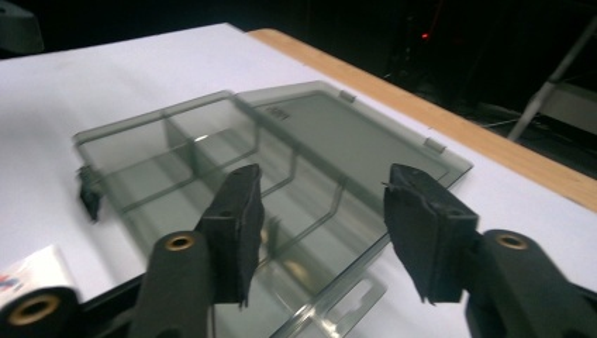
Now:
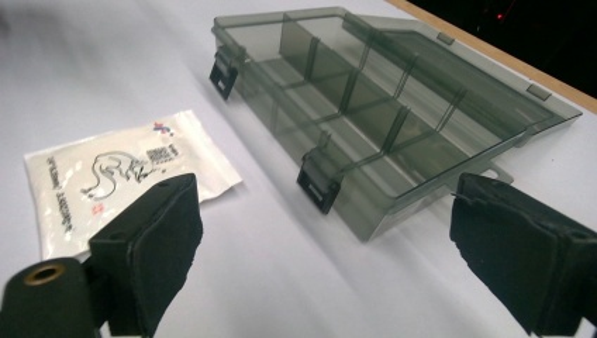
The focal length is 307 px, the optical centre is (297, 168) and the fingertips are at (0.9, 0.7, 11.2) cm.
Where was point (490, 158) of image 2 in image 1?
[363, 265]
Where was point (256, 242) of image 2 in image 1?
out of view
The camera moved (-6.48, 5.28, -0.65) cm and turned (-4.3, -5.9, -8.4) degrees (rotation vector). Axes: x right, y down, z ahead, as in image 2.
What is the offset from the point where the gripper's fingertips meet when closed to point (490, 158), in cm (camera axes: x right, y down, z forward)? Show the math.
In image 1: (363, 265)
Lens distortion: small
With the camera's turn undone = (363, 265) rotated by (4.3, 5.9, 8.4) degrees = (382, 253)
Parallax in x = 382 - 490 = -108 px
Pixels from centre = 382 - 297 = 85 px
Depth = (focal length * move right - pixels from centre * move ahead) / parallax = (307 * (-6.48) - 85 * (-0.65)) / (-108) = (-1989.36 - (-55.25)) / (-108) = -1934.11 / (-108) = 17.9 cm
Right of the camera = (x - centre x) * depth / focal length = (490 - 297) * 17.9 / 307 = 11.3 cm
Down from the camera = (y - centre y) * depth / focal length = (158 - 168) * 17.9 / 307 = -0.6 cm
From the fingertips = (right, down, depth) - fingertips = (11.3, -0.6, 17.9) - (0.9, 0.7, 11.2) = (10.4, -1.3, 6.7) cm
Would closing now pinch that exact spot? no
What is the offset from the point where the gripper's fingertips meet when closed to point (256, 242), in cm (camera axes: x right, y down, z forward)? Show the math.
In image 1: out of view, so can't triangulate
Depth ≈ 15.8 cm
Right of the camera = (x - centre x) * depth / focal length = (256 - 297) * 15.8 / 307 = -2.1 cm
Down from the camera = (y - centre y) * depth / focal length = (242 - 168) * 15.8 / 307 = 3.8 cm
From the fingertips = (right, down, depth) - fingertips = (-2.1, 3.8, 15.8) - (0.9, 0.7, 11.2) = (-3.0, 3.1, 4.6) cm
Would closing now pinch that exact spot? no
